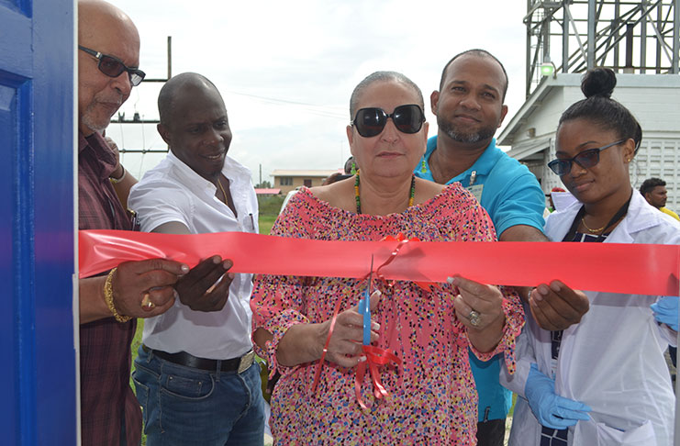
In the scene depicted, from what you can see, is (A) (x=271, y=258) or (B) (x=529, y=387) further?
(B) (x=529, y=387)

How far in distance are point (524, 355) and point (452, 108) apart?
1.42 meters

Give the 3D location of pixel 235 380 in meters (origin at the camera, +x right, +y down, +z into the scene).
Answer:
(-0.60, 0.90, 2.82)

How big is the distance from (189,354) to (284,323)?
44.9 inches

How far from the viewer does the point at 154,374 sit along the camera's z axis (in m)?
2.69

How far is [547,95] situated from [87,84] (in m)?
16.8

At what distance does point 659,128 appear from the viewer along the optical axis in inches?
574

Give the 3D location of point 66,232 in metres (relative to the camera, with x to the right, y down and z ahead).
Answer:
(-0.79, 0.03, 1.42)

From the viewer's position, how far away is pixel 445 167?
9.73 ft

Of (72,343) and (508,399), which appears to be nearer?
(72,343)

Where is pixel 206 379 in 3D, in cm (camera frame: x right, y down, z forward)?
(-73, 85, 268)

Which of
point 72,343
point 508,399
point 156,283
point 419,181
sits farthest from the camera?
point 508,399

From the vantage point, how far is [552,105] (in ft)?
52.9

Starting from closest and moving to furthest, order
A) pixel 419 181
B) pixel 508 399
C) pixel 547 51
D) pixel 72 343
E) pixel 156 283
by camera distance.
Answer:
pixel 72 343 < pixel 156 283 < pixel 419 181 < pixel 508 399 < pixel 547 51

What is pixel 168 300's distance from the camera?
70.7 inches

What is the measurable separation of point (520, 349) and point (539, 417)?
0.40 meters

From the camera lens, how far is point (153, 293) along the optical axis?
1.76 meters

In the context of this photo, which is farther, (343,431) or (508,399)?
(508,399)

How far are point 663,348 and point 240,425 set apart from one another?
90.0 inches

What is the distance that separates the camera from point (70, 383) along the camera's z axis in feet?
4.76

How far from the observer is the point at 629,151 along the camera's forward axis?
8.11 feet

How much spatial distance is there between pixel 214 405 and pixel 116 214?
3.92 feet

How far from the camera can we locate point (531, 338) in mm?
2588
